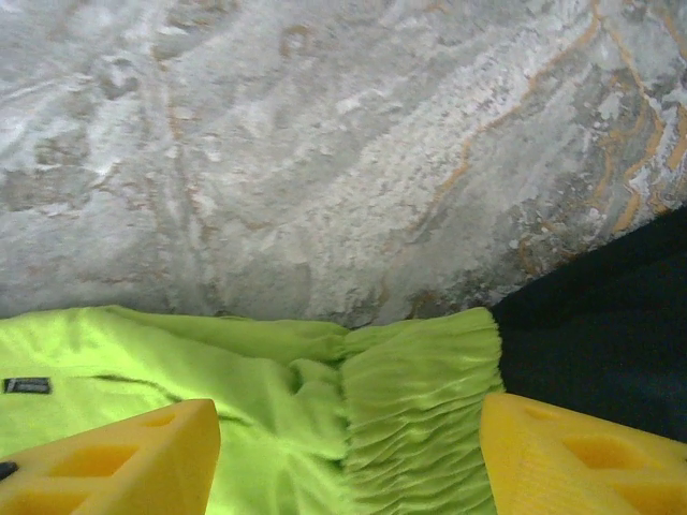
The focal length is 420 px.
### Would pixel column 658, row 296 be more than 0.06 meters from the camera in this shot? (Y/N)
Y

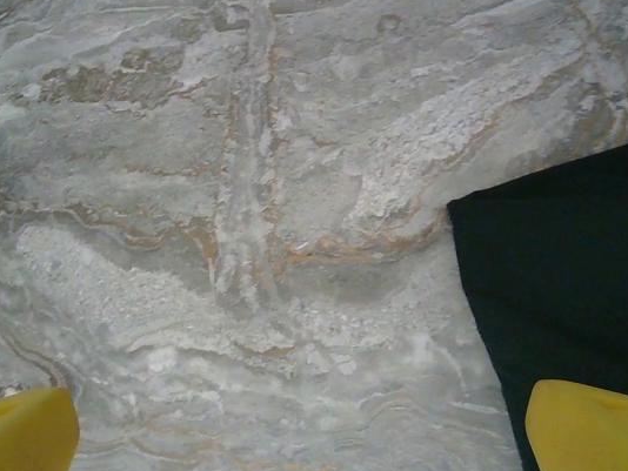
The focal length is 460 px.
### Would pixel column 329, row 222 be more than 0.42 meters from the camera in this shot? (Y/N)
N

